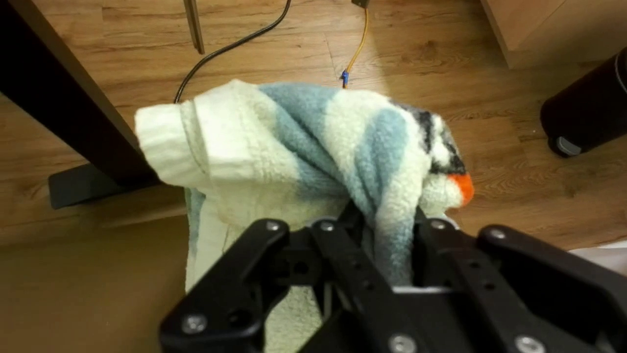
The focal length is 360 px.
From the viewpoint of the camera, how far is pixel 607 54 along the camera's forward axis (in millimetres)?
1245

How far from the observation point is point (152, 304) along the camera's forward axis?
1.231 ft

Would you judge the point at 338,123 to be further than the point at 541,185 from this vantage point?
No

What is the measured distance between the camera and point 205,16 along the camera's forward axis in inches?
40.60

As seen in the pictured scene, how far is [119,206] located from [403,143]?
87.5 cm

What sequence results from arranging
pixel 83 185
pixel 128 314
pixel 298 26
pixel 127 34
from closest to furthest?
pixel 128 314, pixel 83 185, pixel 127 34, pixel 298 26

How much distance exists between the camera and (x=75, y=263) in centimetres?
38.7

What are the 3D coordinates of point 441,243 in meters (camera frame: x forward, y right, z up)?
(0.118, 0.041, -0.022)

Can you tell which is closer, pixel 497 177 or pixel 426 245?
pixel 426 245

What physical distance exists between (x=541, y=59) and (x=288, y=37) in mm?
819

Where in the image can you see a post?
(68, 98)

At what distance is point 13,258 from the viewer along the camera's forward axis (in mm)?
387

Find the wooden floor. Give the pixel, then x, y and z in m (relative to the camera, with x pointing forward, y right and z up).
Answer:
(431, 63), at (1.129, 0.364, 0.355)

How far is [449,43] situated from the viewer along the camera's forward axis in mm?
1168

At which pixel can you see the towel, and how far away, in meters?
[304,157], 0.153 meters

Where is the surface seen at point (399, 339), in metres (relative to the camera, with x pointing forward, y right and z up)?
(0.074, 0.017, -0.033)

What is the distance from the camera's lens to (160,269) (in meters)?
0.390

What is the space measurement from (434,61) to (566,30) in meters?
0.364

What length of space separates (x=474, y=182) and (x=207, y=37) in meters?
0.860

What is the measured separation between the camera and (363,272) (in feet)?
0.315
